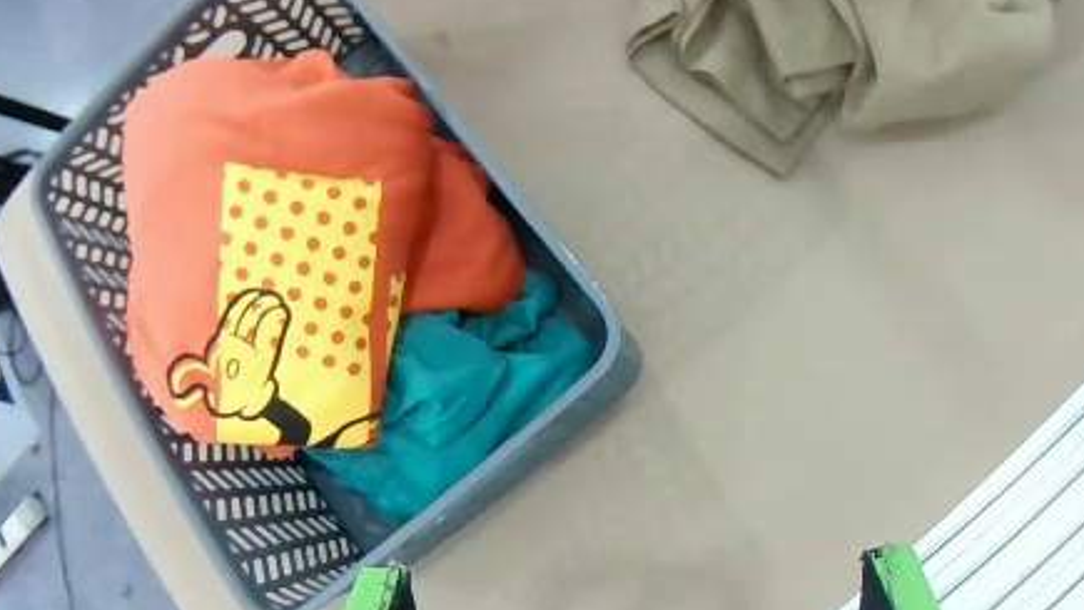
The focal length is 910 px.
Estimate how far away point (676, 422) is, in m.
0.482
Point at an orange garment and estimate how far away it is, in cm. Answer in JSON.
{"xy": [302, 212], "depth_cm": 38.9}
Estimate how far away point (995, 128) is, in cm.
46.8
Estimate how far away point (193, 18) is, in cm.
44.7
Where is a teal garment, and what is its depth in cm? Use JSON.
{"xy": [469, 374], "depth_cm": 44.4}
